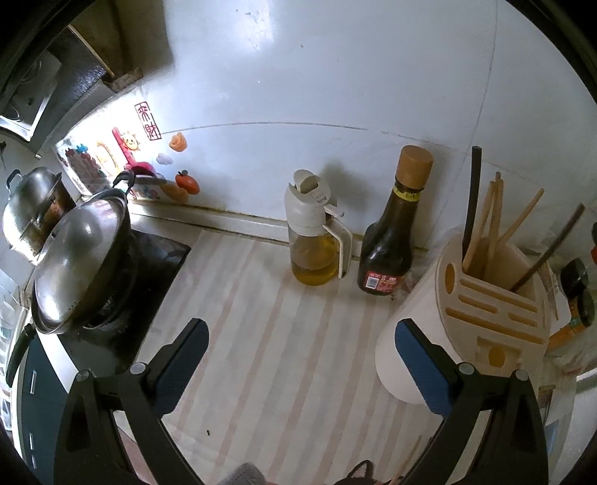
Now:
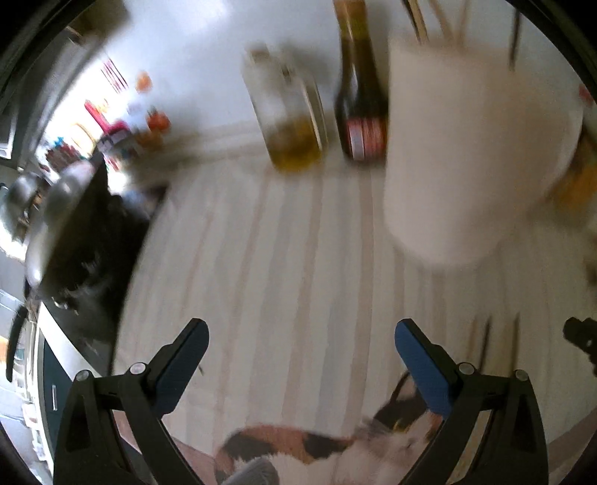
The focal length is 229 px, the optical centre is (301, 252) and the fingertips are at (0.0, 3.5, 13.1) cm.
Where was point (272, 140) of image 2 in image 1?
[298, 258]
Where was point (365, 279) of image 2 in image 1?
[347, 397]
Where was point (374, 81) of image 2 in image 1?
[405, 243]
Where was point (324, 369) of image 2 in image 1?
[303, 453]
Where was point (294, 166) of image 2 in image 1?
[312, 283]
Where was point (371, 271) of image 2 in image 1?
[353, 392]
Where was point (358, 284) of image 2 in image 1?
[341, 400]
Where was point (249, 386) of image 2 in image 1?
[245, 454]
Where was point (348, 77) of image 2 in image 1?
[385, 231]
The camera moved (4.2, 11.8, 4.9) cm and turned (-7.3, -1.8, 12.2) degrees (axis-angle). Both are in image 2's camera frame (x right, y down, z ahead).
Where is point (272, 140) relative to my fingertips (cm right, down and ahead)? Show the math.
Same point in image 1: (298, 258)
Lens distortion: too large to triangulate
Depth ~ 27.6 cm
Right of the camera ~ -3.8 cm
Down from the camera ~ -14.8 cm
From the fingertips = (right, down, depth) - fingertips = (-3.8, -14.8, 27.6) - (0.0, 3.5, 13.1) = (-3.8, -18.3, 14.5) cm
Is that point where the fingertips would close? no
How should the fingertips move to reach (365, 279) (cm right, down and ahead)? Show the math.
Same point in image 1: (347, 397)
Lens distortion: too large to triangulate
Depth ~ 23.3 cm
Right of the camera ~ 6.7 cm
Down from the camera ~ 2.9 cm
From the fingertips = (right, down, depth) - fingertips = (6.7, 2.9, 23.3) - (0.0, 3.5, 13.1) = (6.7, -0.6, 10.2) cm
Is that point where the fingertips would close? no
